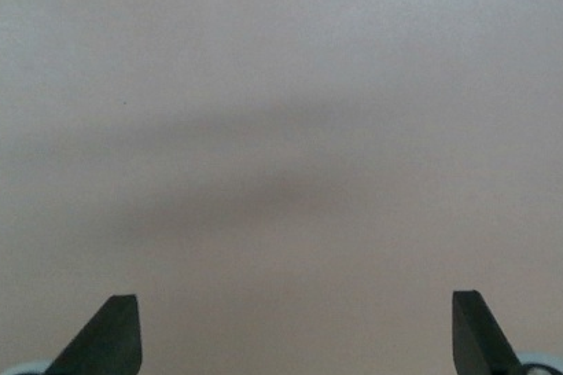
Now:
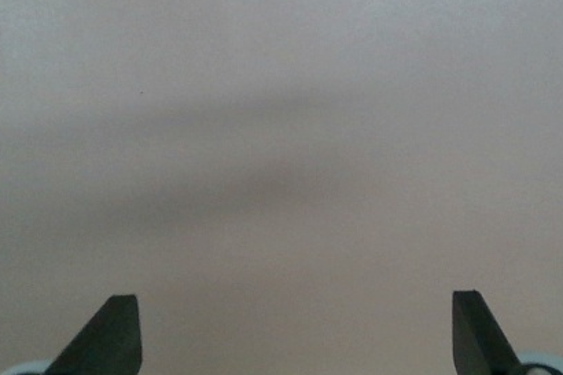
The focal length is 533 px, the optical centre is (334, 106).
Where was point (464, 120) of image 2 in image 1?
[443, 125]
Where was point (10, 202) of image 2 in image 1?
out of view
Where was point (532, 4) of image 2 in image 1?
[507, 10]
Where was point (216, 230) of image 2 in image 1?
[199, 237]
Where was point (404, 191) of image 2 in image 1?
[385, 197]
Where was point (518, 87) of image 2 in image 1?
[495, 92]
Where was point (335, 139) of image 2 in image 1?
[316, 146]
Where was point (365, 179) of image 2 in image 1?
[346, 185]
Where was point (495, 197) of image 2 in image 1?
[475, 201]
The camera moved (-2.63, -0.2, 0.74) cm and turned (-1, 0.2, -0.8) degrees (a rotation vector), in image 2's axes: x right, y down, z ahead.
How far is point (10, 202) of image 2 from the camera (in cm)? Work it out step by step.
Same point in image 1: out of view, so can't triangulate
Depth by eye: about 64.0 cm
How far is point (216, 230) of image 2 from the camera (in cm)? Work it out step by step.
Same point in image 1: (199, 237)
Lens distortion: small
Corrected for the turn = (199, 237) rotated by (1, -0.2, 0.8) degrees = (196, 225)
Shift in x = 196 - 216 = -20 px
Pixels from centre = 196 - 334 = -138 px
Depth = (focal length * move right - pixels from centre * move ahead) / shift = (533 * (-2.63) - (-138) * 0.74) / (-20) = (-1401.79 - (-102.12)) / (-20) = -1299.67 / (-20) = 65.0 cm
